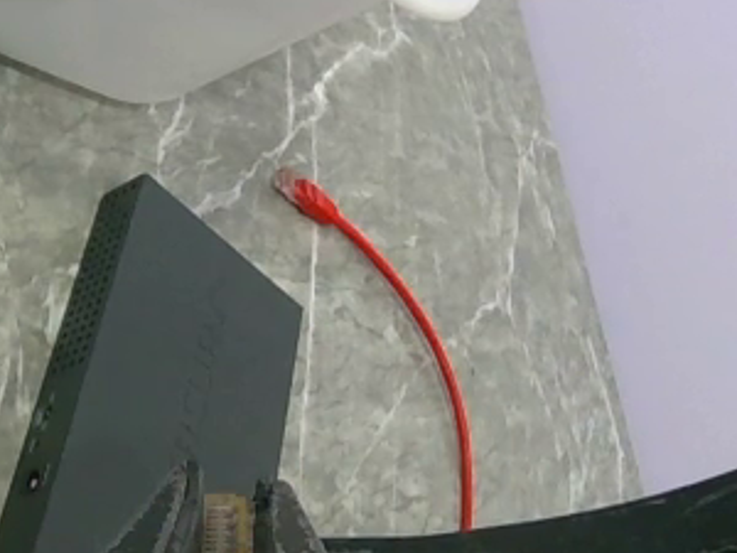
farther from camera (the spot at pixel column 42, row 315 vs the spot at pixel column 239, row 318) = the spot at pixel column 239, row 318
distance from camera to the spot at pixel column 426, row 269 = 59.5 centimeters
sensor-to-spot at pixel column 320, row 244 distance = 50.5 centimeters
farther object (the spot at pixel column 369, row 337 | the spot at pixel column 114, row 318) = the spot at pixel column 369, row 337
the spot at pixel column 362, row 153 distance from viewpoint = 57.2 centimeters
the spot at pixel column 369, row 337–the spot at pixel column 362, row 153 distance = 11.8 centimeters
